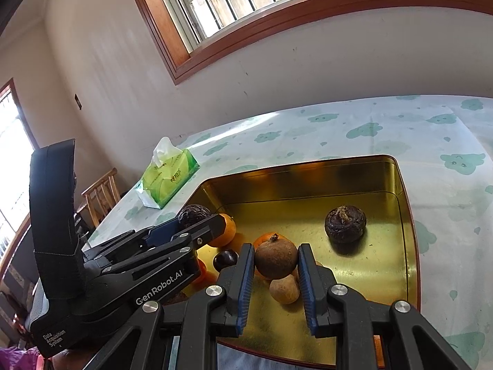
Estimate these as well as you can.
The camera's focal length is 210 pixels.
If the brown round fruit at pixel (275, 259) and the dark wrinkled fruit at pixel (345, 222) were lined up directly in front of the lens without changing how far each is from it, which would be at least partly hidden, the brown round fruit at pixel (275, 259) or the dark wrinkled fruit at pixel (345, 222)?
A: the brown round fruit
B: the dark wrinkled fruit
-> B: the dark wrinkled fruit
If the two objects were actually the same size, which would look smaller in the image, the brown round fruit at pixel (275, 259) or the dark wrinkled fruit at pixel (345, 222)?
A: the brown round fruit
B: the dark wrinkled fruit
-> B: the dark wrinkled fruit
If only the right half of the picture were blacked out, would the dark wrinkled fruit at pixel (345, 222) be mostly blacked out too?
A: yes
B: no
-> A: yes
